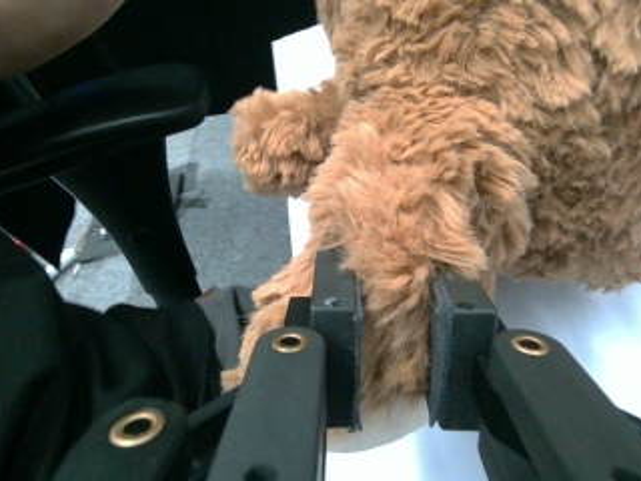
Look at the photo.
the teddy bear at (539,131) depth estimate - 106 mm
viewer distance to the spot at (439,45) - 102 mm
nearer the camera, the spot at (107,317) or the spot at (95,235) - The spot at (107,317)
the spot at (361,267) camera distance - 90 mm
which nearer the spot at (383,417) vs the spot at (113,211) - The spot at (383,417)
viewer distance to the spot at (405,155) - 96 mm
